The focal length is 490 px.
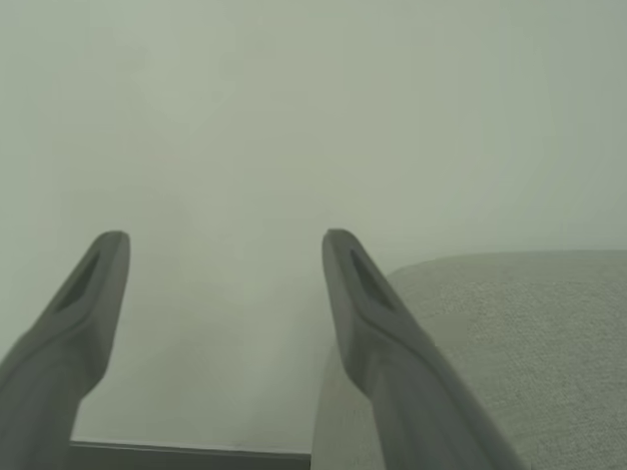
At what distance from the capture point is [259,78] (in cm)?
38.1

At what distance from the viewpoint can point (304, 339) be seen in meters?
0.48

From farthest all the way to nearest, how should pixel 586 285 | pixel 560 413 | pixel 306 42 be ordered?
pixel 306 42, pixel 586 285, pixel 560 413

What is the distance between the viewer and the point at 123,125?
39.1 cm

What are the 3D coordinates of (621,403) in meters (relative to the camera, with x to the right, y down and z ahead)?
(0.123, 0.068, 0.214)

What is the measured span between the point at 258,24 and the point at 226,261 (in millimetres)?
199

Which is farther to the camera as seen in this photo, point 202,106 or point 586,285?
point 202,106

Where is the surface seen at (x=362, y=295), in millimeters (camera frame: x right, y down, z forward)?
(9, 11, 96)

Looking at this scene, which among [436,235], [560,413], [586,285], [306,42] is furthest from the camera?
[436,235]

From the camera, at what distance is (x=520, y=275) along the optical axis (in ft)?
1.09

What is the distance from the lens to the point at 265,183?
416 mm

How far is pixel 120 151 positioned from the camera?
1.309 feet

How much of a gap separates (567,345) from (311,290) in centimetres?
24.1

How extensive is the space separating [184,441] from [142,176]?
30.2cm

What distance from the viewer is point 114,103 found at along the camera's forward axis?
1.258ft

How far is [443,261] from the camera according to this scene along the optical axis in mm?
393

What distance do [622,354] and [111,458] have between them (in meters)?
0.51

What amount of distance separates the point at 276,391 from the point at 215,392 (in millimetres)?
63

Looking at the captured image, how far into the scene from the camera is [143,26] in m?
0.36

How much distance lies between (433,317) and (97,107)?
0.971ft

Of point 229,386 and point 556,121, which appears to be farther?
point 229,386

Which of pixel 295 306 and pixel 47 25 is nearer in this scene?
pixel 47 25

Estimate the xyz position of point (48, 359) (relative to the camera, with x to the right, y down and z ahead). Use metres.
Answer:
(-0.041, 0.020, 0.074)
